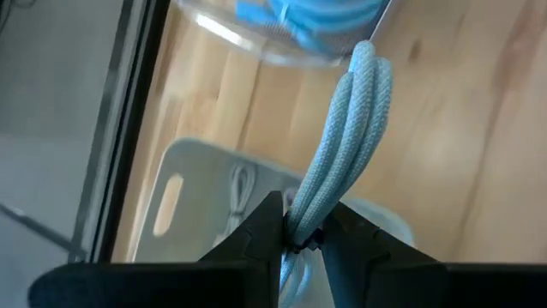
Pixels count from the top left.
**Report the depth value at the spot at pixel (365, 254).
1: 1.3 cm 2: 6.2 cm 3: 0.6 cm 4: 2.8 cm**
2

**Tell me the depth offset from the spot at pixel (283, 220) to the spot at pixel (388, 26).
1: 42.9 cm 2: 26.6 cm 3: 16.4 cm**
3

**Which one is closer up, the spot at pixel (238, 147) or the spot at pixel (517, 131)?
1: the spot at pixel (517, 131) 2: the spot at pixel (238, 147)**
1

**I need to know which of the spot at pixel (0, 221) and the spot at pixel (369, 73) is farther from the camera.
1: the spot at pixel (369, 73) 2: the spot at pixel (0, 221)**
2

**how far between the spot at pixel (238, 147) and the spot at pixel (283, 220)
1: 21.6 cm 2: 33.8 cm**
1

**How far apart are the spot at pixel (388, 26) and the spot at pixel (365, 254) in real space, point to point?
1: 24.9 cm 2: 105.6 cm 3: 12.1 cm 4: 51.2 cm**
1

